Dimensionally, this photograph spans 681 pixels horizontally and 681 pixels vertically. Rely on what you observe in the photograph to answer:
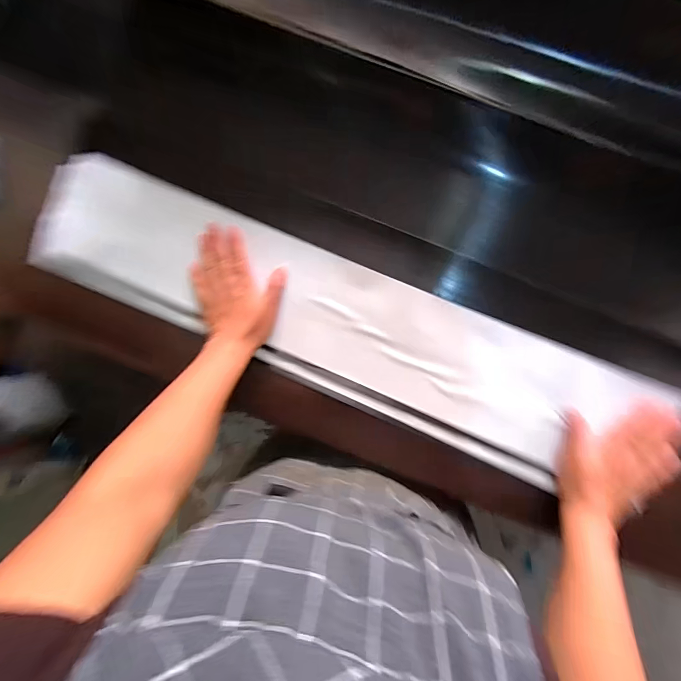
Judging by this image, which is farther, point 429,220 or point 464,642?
point 429,220

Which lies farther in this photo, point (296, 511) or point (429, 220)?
point (429, 220)

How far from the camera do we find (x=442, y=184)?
497 mm

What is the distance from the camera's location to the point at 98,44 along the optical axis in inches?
21.10

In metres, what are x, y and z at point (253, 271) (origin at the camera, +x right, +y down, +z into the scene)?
(-0.111, -0.089, 0.473)

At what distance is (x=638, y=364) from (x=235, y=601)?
541mm

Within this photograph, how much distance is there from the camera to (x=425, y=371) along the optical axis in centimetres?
46.1

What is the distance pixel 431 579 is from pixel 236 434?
123.0 centimetres

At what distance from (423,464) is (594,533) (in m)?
0.206

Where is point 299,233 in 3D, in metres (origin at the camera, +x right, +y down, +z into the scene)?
(-0.055, -0.148, 0.502)

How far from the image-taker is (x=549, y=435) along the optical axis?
438 mm

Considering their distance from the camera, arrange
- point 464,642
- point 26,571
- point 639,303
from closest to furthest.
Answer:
point 464,642
point 26,571
point 639,303

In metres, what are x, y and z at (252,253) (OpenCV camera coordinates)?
(-0.112, -0.113, 0.477)

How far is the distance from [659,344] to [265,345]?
20.09 inches

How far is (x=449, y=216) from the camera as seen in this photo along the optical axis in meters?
0.508

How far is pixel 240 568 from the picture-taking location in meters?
0.208

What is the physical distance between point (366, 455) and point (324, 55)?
51.4cm

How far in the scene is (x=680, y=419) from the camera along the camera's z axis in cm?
40.5

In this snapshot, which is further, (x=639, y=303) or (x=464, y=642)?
(x=639, y=303)

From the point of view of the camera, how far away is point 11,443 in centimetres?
117.6

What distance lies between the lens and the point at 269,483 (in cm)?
40.8

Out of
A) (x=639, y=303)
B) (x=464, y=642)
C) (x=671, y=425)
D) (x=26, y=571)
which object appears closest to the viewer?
(x=464, y=642)

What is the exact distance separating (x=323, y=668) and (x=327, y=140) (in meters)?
0.519
